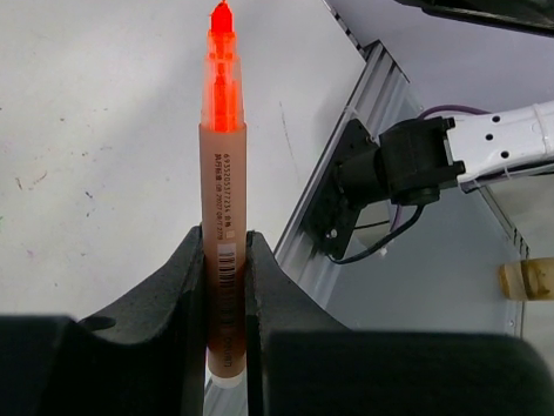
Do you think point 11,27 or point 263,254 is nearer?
point 263,254

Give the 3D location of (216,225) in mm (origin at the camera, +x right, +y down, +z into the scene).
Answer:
(-15, 4, 111)

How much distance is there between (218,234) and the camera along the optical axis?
0.112 metres

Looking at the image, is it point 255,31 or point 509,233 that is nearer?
point 255,31

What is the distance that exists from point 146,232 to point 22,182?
10.5 cm

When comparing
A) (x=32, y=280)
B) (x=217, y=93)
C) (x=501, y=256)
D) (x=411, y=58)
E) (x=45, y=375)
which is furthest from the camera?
(x=501, y=256)

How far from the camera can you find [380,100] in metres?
0.703

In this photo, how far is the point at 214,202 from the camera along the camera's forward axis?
108mm

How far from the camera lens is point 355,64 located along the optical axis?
2.231 ft

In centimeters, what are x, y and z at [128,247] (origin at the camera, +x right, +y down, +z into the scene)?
(-12.2, 3.2, 37.2)

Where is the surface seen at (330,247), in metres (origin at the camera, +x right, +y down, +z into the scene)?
(0.060, 0.045, 0.535)

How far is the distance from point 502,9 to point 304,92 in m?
0.483

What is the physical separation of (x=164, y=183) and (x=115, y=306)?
33.0 cm

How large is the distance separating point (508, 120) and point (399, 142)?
0.103m

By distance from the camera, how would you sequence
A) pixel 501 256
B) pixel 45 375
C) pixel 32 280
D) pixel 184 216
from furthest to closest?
pixel 501 256 > pixel 184 216 > pixel 32 280 > pixel 45 375

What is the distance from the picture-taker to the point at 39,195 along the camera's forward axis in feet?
1.080

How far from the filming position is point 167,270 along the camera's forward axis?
0.346 ft

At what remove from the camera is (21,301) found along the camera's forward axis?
1.013 ft

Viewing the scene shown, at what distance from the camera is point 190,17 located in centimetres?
46.8

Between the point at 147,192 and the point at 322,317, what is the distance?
33.6 cm

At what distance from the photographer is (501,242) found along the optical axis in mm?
915

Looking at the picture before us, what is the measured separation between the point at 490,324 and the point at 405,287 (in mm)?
261

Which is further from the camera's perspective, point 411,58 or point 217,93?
point 411,58
